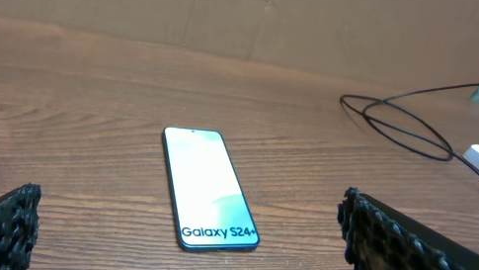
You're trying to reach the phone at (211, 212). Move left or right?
right
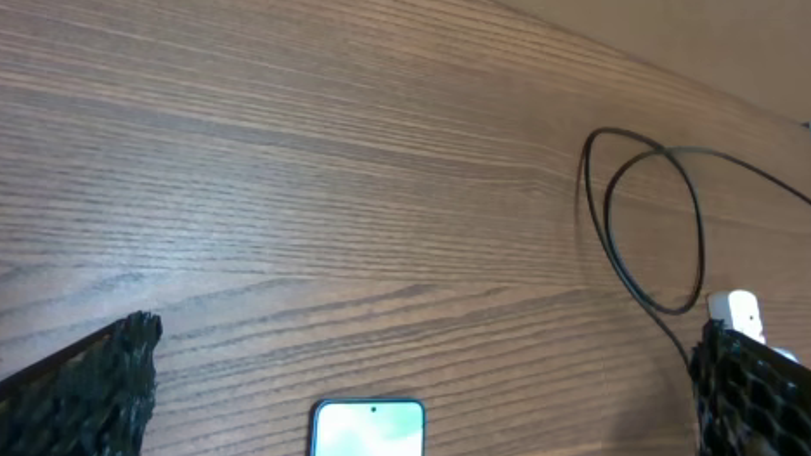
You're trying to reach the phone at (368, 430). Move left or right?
left
